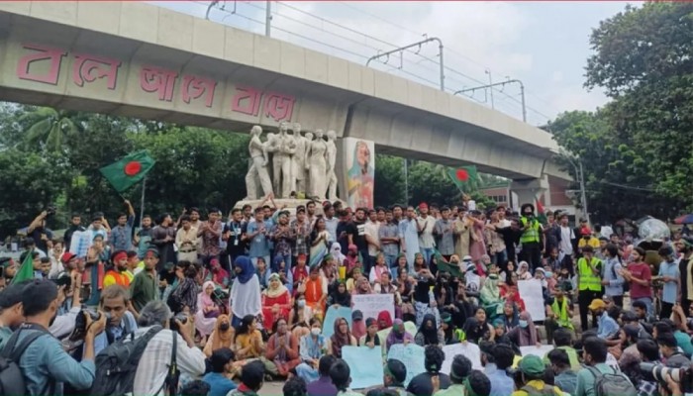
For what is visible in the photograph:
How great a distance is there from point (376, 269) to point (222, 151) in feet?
62.8

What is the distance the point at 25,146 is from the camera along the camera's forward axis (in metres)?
27.4

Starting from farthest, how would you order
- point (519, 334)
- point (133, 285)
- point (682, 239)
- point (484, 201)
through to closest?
point (484, 201) → point (682, 239) → point (519, 334) → point (133, 285)

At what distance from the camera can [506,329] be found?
7.50 metres

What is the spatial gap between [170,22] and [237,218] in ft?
17.8

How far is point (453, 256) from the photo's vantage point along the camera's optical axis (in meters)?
8.73

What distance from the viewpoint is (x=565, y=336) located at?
16.2ft

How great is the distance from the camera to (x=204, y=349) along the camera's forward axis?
6.04 m

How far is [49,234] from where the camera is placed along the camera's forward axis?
827 centimetres

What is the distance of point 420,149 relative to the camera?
61.4 feet

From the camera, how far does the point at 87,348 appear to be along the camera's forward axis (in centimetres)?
281

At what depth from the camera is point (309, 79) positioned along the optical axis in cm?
1392

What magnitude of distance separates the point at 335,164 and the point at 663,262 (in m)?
9.67

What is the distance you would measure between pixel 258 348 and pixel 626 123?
11.9 metres

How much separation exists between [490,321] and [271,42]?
9.03 metres

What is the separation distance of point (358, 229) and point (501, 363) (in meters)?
5.21

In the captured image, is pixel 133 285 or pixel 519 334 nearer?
pixel 133 285

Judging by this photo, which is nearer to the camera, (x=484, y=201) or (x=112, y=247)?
(x=112, y=247)

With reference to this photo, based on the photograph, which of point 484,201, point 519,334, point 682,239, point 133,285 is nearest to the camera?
point 133,285

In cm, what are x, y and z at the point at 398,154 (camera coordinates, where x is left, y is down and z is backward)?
(-198, -164, -1923)

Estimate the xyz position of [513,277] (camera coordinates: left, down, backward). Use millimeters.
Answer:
(-2847, 1360, -8617)

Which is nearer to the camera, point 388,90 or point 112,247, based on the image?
point 112,247

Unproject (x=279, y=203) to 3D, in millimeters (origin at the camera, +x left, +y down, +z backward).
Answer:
(1522, 124, -11500)
